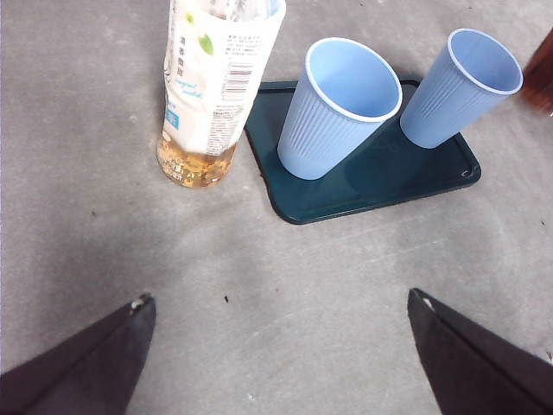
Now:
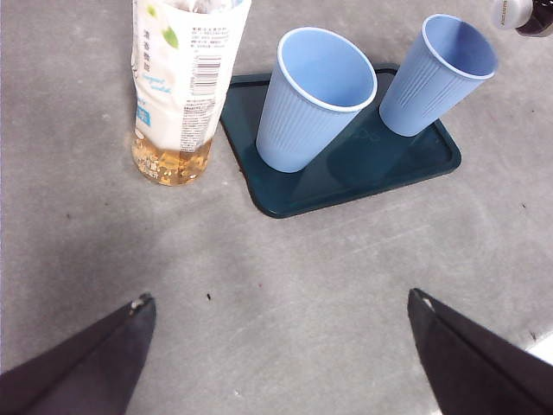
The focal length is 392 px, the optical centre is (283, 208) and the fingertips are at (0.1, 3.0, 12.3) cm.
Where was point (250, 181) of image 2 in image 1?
[270, 186]
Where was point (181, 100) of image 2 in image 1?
[211, 105]
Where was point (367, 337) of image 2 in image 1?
[381, 348]
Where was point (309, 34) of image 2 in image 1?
[337, 44]
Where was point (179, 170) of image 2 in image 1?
[202, 173]
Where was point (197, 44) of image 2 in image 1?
[231, 51]
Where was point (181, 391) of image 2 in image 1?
[196, 391]
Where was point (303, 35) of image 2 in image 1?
[331, 44]
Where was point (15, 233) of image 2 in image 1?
[43, 227]
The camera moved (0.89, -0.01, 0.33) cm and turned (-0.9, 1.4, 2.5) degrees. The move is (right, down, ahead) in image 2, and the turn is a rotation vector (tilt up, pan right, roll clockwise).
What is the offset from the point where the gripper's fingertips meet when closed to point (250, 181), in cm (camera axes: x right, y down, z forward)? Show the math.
Match in image 1: (270, 186)
Lens distortion: small
Without the rotation = (270, 186) rotated by (0.9, -1.4, -2.5) degrees = (259, 181)
Parallax in x = 259 - 250 = 9 px, too small to triangulate
Estimated depth ≈ 37.6 cm
Right of the camera = (x - centre x) × depth / focal length = (250 - 283) × 37.6 / 392 = -3.2 cm
Down from the camera = (y - centre y) × depth / focal length = (181 - 208) × 37.6 / 392 = -2.6 cm
From the fingertips = (right, down, depth) - fingertips = (-3.2, -2.6, 37.6) - (0.1, 3.0, 12.3) = (-3.3, -5.6, 25.3) cm
Would closing now pinch that exact spot? no
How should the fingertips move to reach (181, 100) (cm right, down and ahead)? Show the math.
Match in image 1: (211, 105)
Lens distortion: small
Without the rotation = (211, 105) rotated by (0.9, -1.4, -2.5) degrees = (196, 101)
Parallax in x = 196 - 181 = 15 px
Pixels from centre = 196 - 283 = -87 px
Depth = (focal length × move right - pixels from centre × move ahead) / parallax = (392 × 0.89 - (-87) × 0.33) / 15 = (348.88 - (-28.71)) / 15 = 377.59 / 15 = 25.2 cm
Right of the camera = (x - centre x) × depth / focal length = (181 - 283) × 25.2 / 392 = -6.6 cm
Down from the camera = (y - centre y) × depth / focal length = (100 - 208) × 25.2 / 392 = -6.9 cm
From the fingertips = (right, down, depth) - fingertips = (-6.6, -6.9, 25.2) - (0.1, 3.0, 12.3) = (-6.7, -9.9, 12.9) cm
Would closing now pinch that exact spot? no
